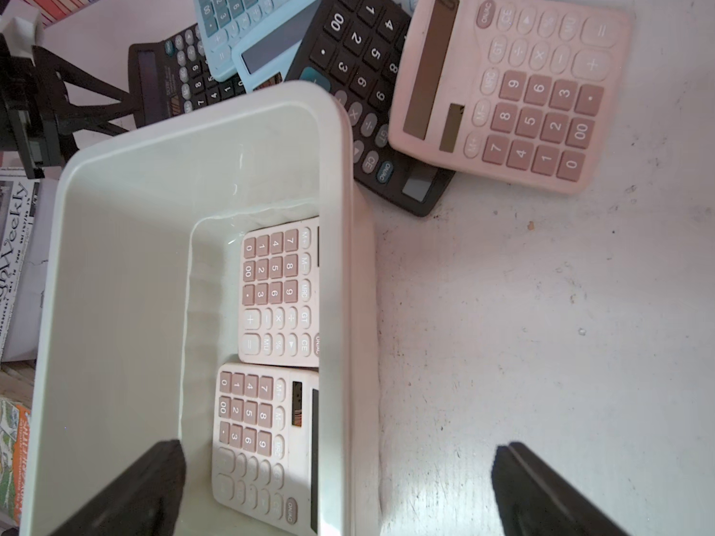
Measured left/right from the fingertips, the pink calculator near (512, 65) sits 11.8 cm right.
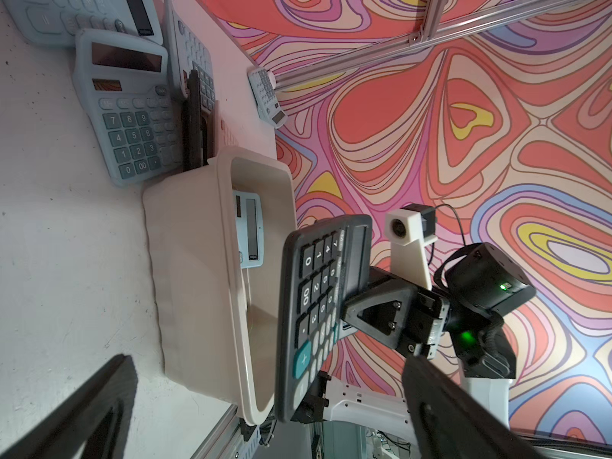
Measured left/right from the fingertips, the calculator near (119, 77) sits 18.1 cm left.
